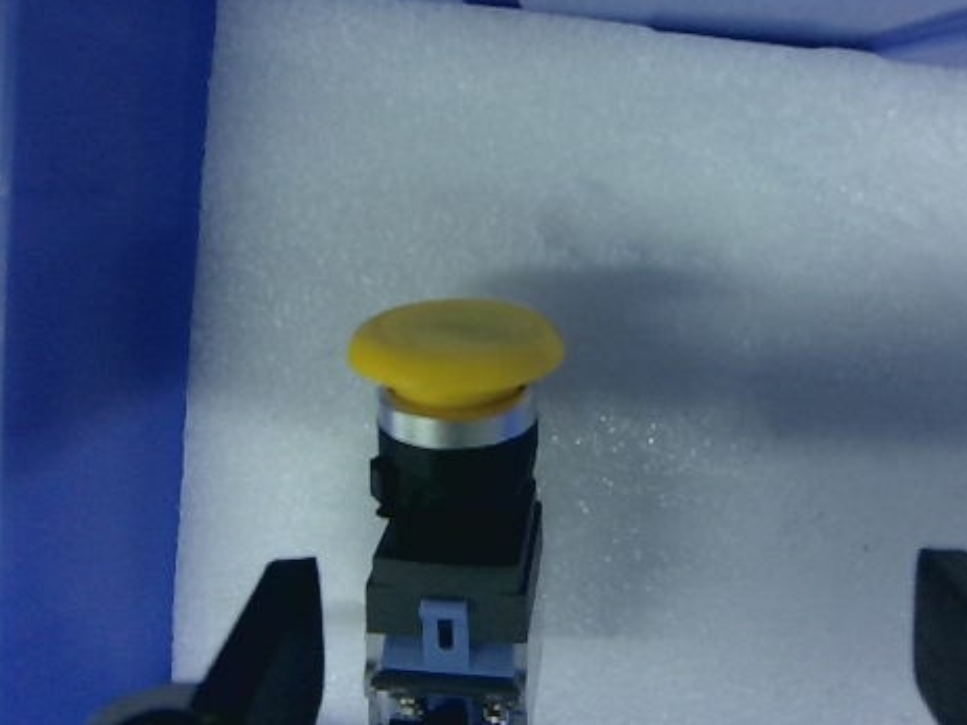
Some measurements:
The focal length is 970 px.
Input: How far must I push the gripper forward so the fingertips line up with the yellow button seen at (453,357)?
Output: 12mm.
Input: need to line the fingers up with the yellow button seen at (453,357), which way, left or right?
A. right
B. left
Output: B.
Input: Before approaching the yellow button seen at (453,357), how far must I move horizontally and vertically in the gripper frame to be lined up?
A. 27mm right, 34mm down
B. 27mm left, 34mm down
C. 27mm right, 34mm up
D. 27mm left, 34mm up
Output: D.
